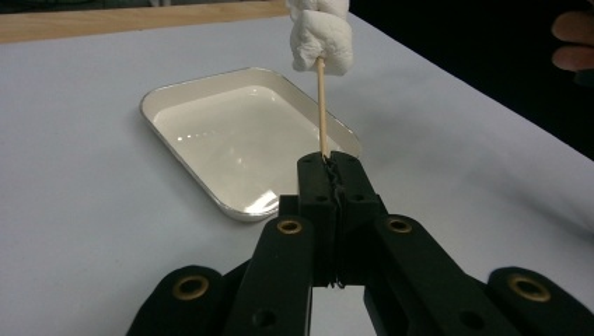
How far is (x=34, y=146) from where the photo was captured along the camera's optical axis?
20.8 centimetres

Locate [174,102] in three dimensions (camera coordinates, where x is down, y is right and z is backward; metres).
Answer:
(-0.058, -0.109, -0.269)

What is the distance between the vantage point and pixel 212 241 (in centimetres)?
19.7

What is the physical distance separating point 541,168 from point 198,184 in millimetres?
415

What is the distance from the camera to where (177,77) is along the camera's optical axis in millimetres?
304

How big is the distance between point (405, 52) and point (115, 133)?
1.564 ft

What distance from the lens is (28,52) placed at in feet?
0.89

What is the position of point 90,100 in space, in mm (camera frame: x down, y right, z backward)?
(-57, -173, -252)

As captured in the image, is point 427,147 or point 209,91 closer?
point 209,91

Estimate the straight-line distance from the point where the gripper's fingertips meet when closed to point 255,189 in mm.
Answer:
128

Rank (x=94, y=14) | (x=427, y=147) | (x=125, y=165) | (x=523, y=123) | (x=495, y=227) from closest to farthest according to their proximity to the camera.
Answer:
(x=125, y=165)
(x=495, y=227)
(x=427, y=147)
(x=94, y=14)
(x=523, y=123)

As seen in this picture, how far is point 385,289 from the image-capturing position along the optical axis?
0.223ft

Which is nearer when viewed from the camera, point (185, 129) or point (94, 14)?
point (185, 129)

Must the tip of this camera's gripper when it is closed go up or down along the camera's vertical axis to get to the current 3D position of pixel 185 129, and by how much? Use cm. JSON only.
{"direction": "up", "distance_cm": 4.0}

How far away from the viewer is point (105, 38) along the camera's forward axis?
31.7 cm

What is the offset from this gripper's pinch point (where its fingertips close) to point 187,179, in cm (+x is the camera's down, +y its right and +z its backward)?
(0.1, -9.1, -11.1)

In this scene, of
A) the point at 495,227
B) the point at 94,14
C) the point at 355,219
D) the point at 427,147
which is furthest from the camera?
the point at 94,14

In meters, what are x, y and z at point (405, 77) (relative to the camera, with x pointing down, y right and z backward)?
(-0.136, 0.163, -0.456)

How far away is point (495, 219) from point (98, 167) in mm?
342

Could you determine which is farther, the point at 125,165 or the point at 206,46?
the point at 206,46

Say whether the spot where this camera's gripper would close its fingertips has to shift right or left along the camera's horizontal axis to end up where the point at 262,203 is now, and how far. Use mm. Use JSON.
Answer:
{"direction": "left", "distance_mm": 35}

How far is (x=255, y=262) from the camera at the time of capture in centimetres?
6.0

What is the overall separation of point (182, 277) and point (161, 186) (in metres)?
0.17

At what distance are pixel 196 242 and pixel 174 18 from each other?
0.36 m

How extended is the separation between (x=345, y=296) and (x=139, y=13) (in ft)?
1.43

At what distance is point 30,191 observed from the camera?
187 millimetres

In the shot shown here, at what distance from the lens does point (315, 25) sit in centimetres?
14.4
